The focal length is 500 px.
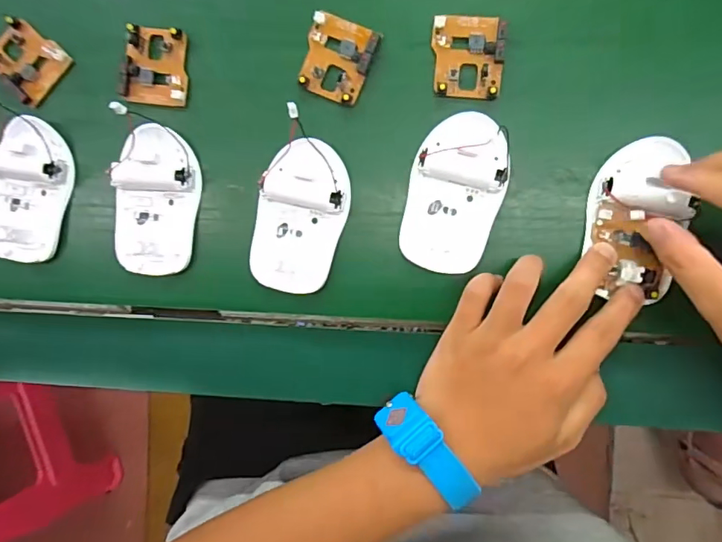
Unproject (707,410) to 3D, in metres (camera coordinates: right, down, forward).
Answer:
(0.208, 0.084, 0.300)

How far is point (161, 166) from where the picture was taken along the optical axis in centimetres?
32.2

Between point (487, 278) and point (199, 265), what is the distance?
19.1 centimetres

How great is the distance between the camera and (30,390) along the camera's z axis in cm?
102.1

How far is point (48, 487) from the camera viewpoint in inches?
41.58

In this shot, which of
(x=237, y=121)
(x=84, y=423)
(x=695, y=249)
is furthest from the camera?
(x=84, y=423)

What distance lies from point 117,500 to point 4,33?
1108 millimetres

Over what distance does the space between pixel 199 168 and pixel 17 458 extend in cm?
128.1

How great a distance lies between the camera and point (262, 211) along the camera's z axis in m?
0.330

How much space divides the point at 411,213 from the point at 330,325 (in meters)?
0.093

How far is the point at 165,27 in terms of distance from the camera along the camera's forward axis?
342 millimetres

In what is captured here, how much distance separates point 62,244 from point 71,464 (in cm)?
98.9

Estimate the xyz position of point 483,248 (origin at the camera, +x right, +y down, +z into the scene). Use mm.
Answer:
(77, -14, 313)

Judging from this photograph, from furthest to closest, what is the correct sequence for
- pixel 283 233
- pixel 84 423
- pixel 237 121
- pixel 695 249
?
pixel 84 423
pixel 237 121
pixel 283 233
pixel 695 249

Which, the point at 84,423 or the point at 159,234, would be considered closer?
the point at 159,234

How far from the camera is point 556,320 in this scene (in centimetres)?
27.5

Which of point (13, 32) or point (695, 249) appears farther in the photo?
point (13, 32)

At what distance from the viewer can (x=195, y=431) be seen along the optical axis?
57.4 centimetres

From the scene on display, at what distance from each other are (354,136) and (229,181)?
0.090 meters

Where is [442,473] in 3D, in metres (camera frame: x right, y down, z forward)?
(0.045, 0.112, 0.277)

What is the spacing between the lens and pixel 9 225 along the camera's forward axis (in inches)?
13.53

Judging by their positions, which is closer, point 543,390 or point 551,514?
point 543,390

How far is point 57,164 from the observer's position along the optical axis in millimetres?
339
